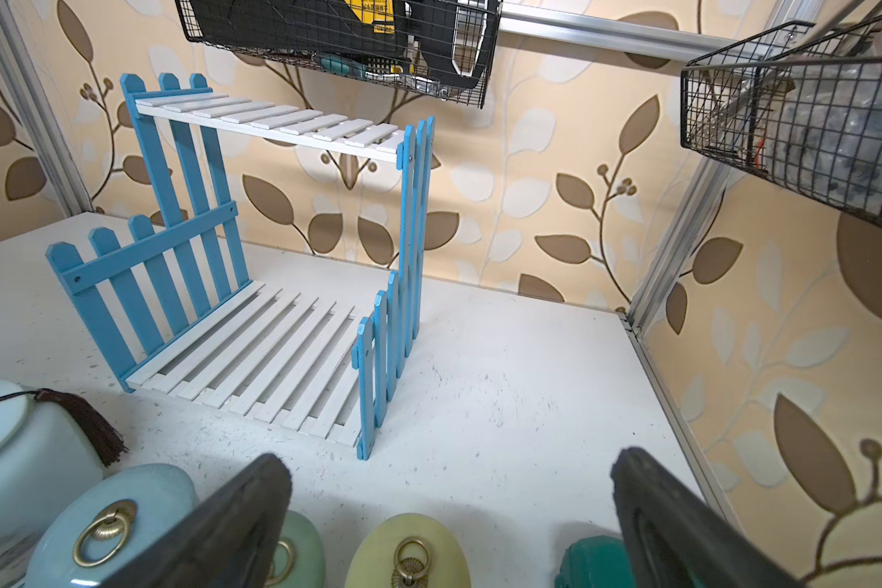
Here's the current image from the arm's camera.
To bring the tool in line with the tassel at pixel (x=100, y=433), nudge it left.
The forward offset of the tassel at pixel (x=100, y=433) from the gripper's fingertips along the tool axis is 15.0 cm.
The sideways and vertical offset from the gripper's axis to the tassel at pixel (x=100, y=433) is 31.6 cm to the left and 16.3 cm down.
